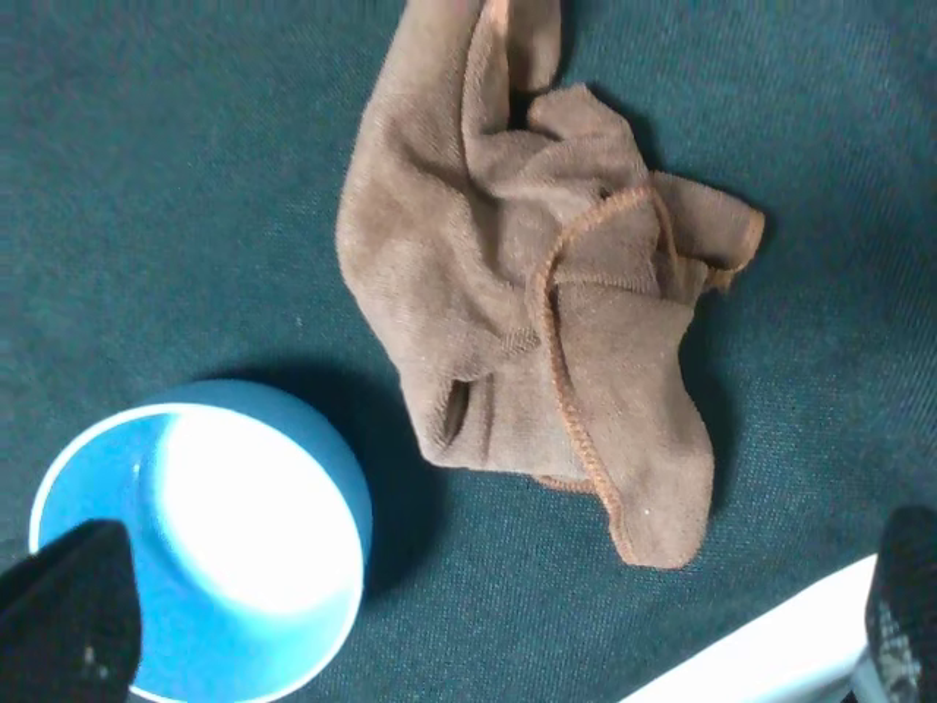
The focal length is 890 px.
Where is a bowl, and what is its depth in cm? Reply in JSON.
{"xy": [198, 557], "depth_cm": 36.3}
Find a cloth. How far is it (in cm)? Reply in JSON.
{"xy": [543, 277], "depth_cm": 26.8}
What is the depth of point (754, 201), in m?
0.32
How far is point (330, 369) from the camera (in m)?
0.35
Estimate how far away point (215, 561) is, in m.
0.36
